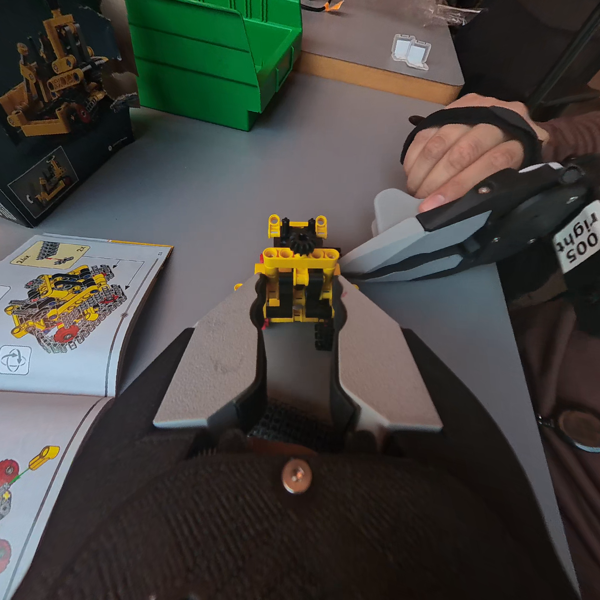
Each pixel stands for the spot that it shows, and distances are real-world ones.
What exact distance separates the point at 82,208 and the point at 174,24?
18.8 cm

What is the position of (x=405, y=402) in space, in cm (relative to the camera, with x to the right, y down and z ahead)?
(2.8, 2.8, 6.8)

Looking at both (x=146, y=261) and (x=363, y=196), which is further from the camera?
(x=363, y=196)

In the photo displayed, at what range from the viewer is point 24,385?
0.14 m

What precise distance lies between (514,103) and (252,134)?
0.25 meters

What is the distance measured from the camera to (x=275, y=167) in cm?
27.9

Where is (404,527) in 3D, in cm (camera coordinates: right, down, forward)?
(1.8, 3.9, 4.3)

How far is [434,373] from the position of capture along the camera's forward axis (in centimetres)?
7.6

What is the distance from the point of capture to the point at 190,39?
238 millimetres

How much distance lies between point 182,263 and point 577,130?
0.42m

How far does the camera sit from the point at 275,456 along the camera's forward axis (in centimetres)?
5.3

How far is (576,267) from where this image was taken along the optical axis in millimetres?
164

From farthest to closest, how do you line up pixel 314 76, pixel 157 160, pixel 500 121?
pixel 314 76 > pixel 157 160 > pixel 500 121

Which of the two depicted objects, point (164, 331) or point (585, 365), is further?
point (585, 365)

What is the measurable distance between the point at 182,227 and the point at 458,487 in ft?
0.79

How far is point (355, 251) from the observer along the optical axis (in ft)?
0.58

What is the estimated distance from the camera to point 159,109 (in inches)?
12.06
